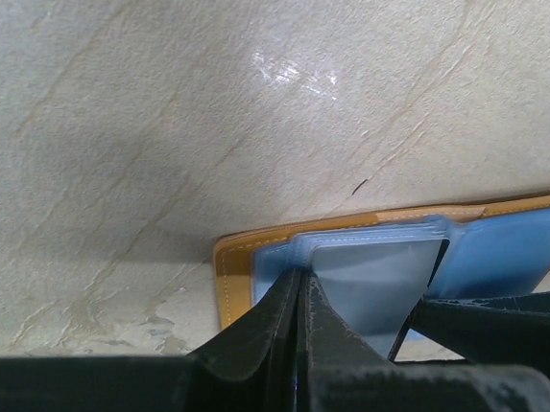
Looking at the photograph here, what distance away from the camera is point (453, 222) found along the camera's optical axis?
15.7cm

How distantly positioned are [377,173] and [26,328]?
0.413ft

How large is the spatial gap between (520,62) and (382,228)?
0.069m

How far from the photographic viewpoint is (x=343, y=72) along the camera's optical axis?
0.104m

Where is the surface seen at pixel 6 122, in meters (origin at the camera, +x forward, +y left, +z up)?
(0.095, 0.057, 0.018)

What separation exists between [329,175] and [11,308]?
4.19 inches

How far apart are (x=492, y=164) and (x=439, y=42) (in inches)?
2.32

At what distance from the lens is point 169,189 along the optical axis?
0.386 feet

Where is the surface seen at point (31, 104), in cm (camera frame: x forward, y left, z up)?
(9.4, 5.2, 2.2)

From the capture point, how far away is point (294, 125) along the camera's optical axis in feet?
0.368

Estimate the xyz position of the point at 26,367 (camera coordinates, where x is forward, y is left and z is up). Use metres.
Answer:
(0.034, 0.019, -0.013)

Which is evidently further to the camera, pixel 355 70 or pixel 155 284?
pixel 155 284

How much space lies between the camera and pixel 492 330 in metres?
0.166

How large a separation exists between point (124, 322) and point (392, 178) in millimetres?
108

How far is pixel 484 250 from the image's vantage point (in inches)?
6.60

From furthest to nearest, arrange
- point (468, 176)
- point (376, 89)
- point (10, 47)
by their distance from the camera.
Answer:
1. point (468, 176)
2. point (376, 89)
3. point (10, 47)

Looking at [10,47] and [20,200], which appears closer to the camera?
[10,47]

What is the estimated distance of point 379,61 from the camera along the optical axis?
0.104 meters

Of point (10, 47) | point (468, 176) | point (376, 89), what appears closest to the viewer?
point (10, 47)

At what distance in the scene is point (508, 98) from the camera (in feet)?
0.400

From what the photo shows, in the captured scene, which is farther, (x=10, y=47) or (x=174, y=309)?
(x=174, y=309)

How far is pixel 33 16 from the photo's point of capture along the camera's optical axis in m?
0.083

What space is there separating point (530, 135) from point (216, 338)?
0.410 ft
